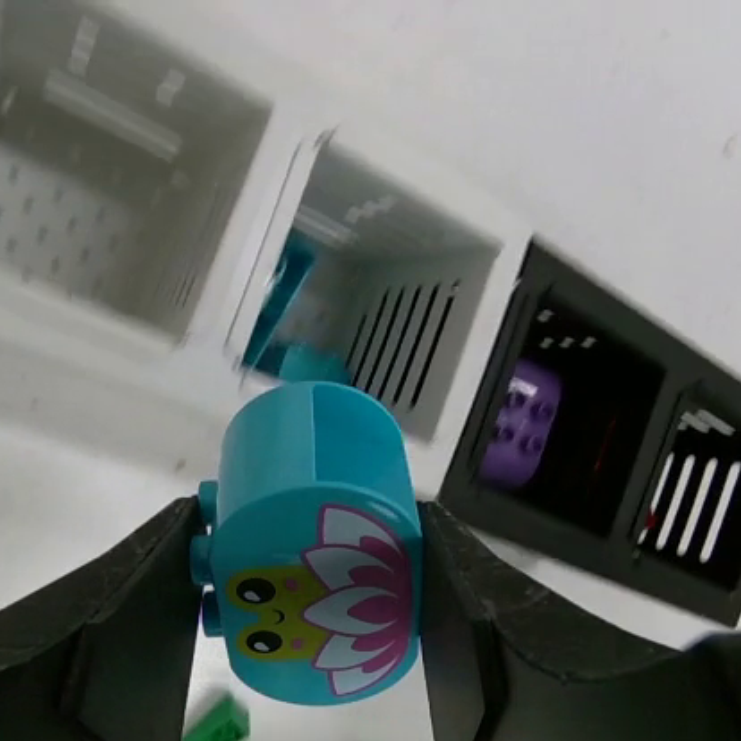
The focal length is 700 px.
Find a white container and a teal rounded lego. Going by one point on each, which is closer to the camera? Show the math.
White container: at (374, 235), depth ≈ 27.7 cm
Teal rounded lego: at (315, 593), depth ≈ 13.3 cm
Depths: 13.3 < 27.7
Answer: teal rounded lego
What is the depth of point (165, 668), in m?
0.111
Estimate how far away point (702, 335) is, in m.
0.486
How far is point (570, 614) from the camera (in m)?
0.084
